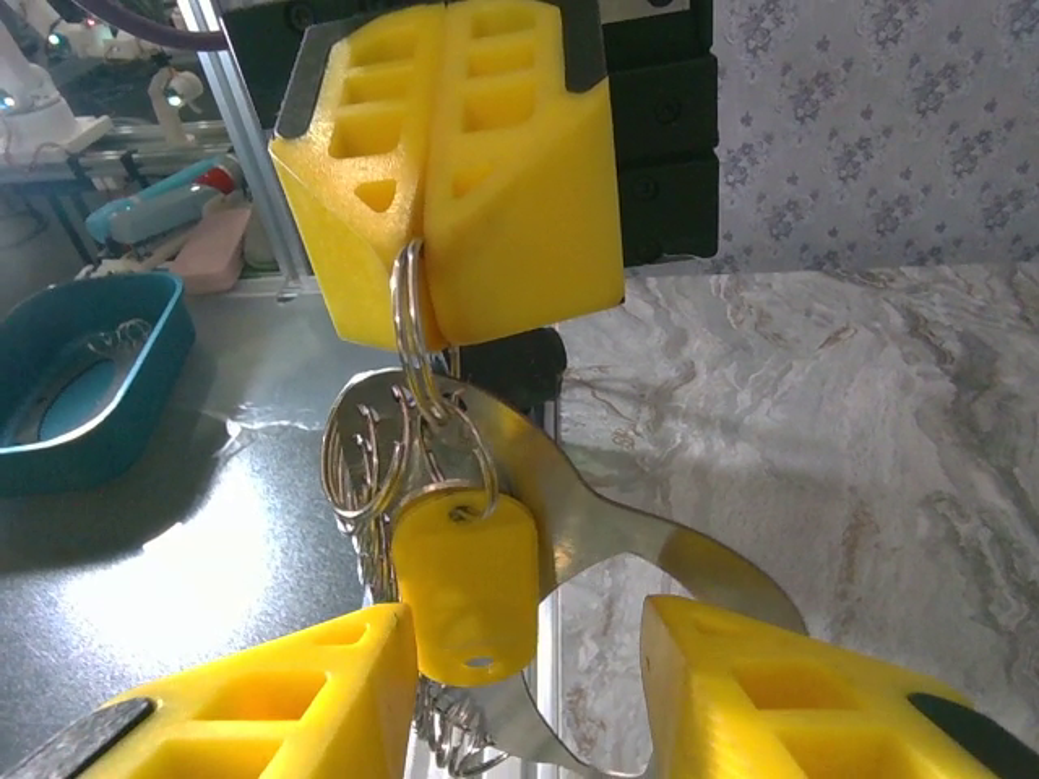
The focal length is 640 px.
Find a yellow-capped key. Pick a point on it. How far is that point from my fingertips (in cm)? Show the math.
Where the fingertips would meet: at (528, 630), depth ≈ 9.3 cm
Yellow-capped key: at (468, 586), depth ≈ 10.2 cm
Ahead = object depth - fingertip depth = 10.2 - 9.3 = 0.9 cm
Right of the fingertips ≈ -1.0 cm
Down from the fingertips ≈ -0.4 cm
Straight-line distance = √(ahead² + right² + down²) = √(0.9² + (-1.0)² + (-0.4)²) = 1.4 cm
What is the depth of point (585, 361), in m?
0.59
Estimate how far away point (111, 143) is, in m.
1.09
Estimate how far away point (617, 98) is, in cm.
13.7
